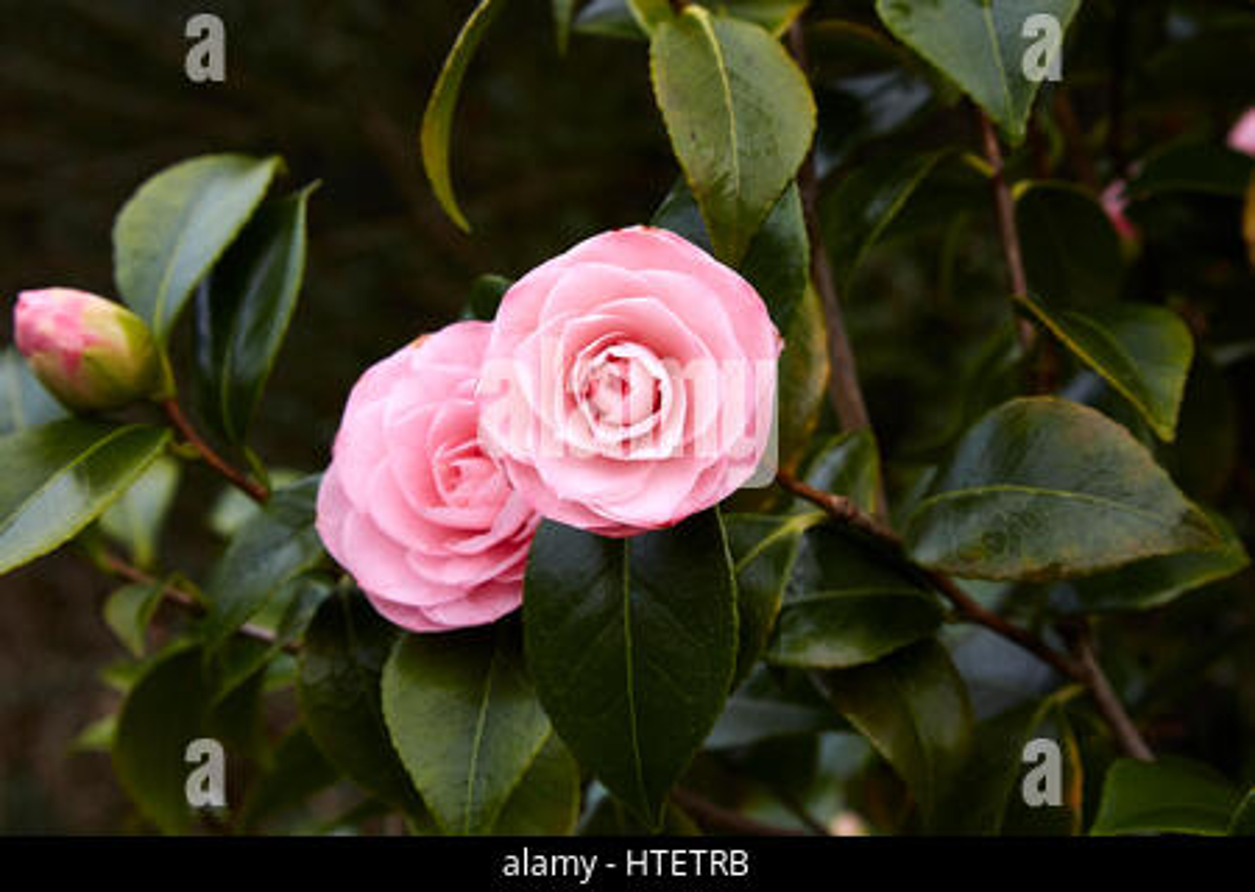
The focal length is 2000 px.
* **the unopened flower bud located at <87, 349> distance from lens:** 54 centimeters
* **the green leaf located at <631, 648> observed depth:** 47 centimeters
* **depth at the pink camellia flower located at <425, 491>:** 49 centimeters
